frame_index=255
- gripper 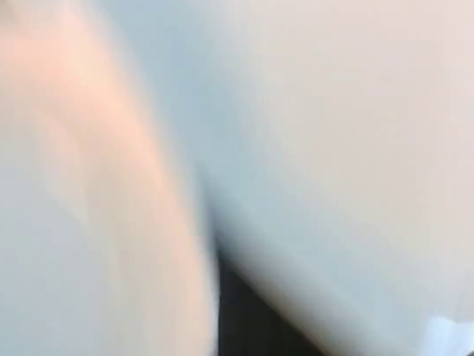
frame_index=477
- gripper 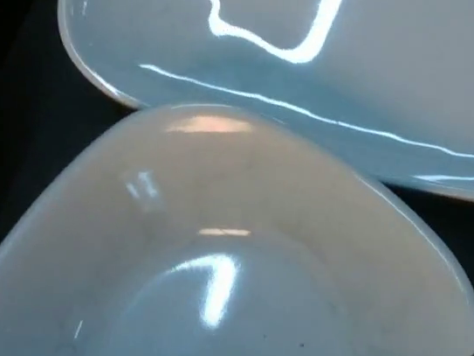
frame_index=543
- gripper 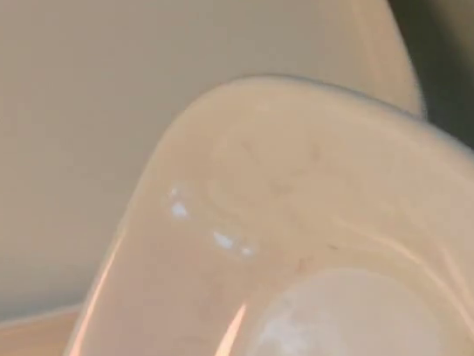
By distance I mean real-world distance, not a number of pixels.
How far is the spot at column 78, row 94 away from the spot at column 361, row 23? 12 centimetres
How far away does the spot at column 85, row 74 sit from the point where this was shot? 33 centimetres
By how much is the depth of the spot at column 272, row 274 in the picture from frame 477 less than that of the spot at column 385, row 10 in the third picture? 9 centimetres
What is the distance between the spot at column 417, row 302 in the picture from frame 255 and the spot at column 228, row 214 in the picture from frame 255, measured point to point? 7 centimetres
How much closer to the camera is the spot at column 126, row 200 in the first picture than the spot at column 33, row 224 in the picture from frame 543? 5 centimetres
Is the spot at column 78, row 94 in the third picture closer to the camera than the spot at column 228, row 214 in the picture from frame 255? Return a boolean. False
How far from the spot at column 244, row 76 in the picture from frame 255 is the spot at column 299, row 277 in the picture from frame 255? 7 centimetres
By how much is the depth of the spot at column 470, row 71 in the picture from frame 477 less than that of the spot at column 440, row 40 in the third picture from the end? 4 centimetres
